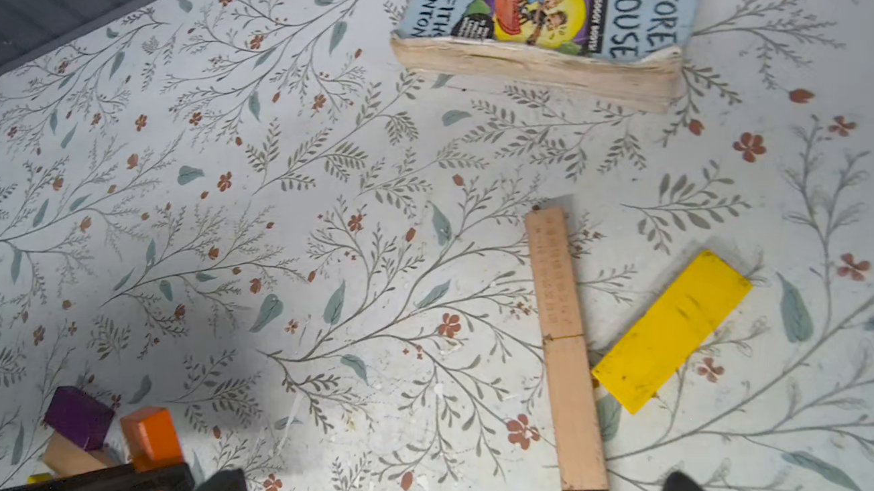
**Question:** If the orange block @ (145, 426) is nudged a bit to the right in the camera view, does the horizontal gap between it and the yellow block @ (699, 301) shrink?
1. no
2. yes
**Answer:** 2. yes

**Question:** Which sits closer to the frame's left border: the yellow block @ (699, 301) or the purple block @ (78, 414)?
1. the yellow block
2. the purple block
**Answer:** 2. the purple block

**Question:** Is the purple block @ (78, 414) lost if only the right half of the frame is kept?
1. yes
2. no
**Answer:** 1. yes

